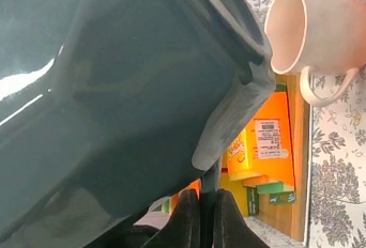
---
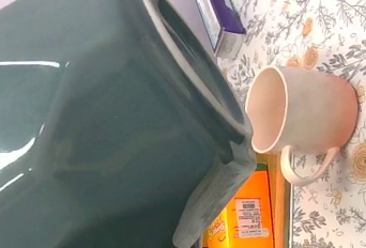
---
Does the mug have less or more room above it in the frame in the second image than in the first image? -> more
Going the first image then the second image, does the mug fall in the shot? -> yes
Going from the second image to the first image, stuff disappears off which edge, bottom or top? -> top
